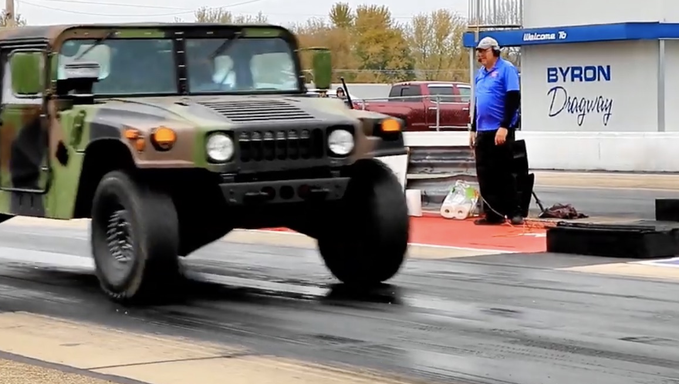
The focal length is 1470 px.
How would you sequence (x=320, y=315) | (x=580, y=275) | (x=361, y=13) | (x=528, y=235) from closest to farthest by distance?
(x=320, y=315), (x=580, y=275), (x=528, y=235), (x=361, y=13)

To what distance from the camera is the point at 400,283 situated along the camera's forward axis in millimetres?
11398

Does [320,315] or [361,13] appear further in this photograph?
[361,13]

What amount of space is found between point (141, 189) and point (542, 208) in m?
7.06

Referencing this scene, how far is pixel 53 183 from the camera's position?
10898 millimetres

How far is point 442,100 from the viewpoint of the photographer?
4452 centimetres

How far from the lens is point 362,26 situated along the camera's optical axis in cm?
7898

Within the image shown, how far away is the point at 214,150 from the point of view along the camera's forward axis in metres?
9.78

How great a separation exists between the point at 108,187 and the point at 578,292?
3.46m

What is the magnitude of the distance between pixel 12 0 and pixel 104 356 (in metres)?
34.7

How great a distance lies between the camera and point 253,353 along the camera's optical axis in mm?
8359

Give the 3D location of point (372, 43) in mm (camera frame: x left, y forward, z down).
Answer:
(-1755, 78430, -7969)

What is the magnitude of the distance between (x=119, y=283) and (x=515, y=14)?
112ft

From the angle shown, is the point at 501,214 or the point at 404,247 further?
the point at 501,214

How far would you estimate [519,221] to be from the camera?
611 inches

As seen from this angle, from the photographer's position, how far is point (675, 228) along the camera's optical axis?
508 inches

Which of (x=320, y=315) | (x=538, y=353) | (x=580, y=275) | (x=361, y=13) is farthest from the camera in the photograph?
(x=361, y=13)

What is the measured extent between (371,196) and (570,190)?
14157mm

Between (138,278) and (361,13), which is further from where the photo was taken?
(361,13)

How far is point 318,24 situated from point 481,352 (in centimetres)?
6830

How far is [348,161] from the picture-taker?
10.3m

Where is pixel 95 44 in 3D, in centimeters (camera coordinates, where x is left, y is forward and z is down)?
(184, 1104, -111)

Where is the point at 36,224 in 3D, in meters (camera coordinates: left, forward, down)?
(3.80, 18.28, 0.40)
